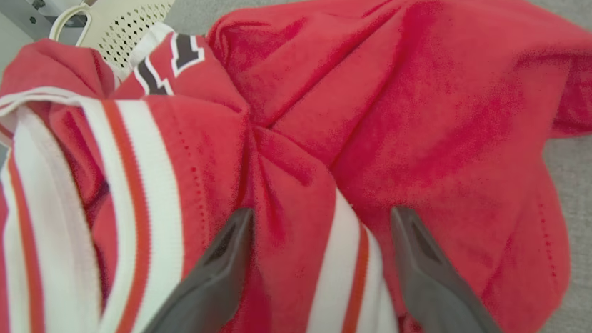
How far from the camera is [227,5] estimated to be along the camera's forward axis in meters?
0.20

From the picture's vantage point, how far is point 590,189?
0.10m

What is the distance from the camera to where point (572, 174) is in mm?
105

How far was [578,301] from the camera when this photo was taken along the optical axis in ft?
0.29

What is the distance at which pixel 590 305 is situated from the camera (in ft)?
0.29

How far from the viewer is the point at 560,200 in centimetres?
10.2
